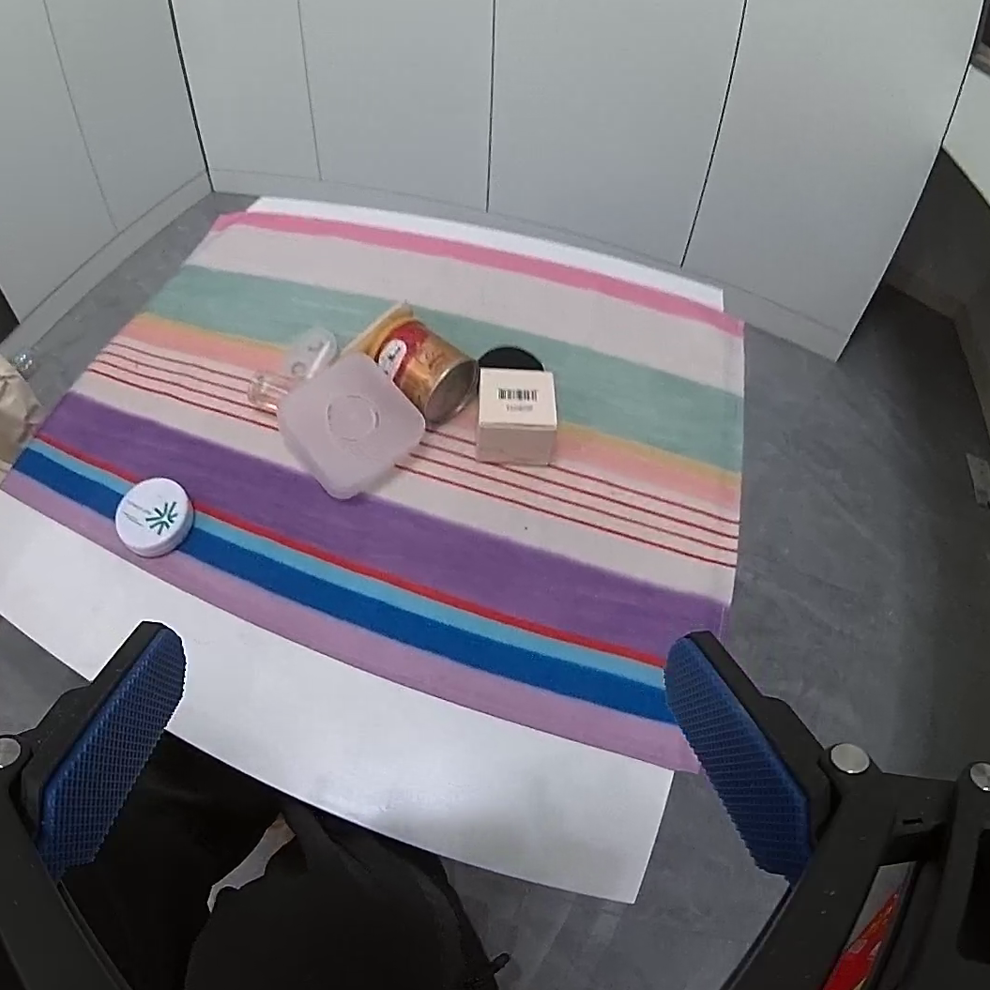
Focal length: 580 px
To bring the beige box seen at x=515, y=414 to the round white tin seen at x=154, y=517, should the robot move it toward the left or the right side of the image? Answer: left
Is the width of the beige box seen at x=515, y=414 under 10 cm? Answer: yes
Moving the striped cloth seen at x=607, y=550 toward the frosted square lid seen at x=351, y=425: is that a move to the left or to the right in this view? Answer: left
